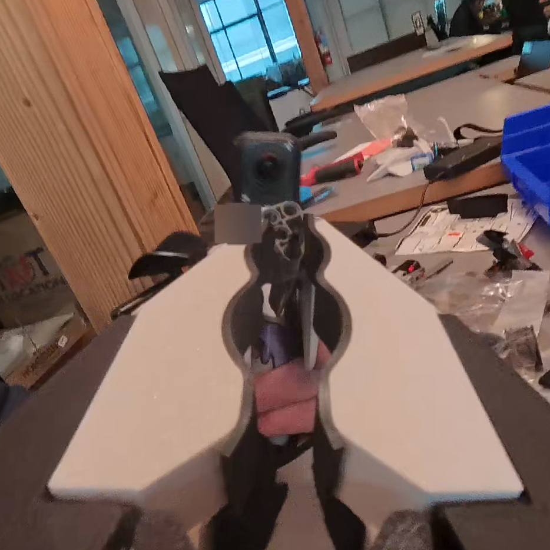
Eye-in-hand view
I'd like the distance from the camera to pixel (116, 395). Tell me briefly.
Looks like 78mm.
Compared with pixel (484, 50), is pixel (183, 179) closer to the camera? Answer yes or no.
no
Going by depth from the camera, is pixel (85, 510) the nearer one relative to pixel (25, 354)? Answer yes or no.
yes
What distance is there between pixel (25, 354) and pixel (367, 159)? Tell me briefly.
About 1968mm apart.
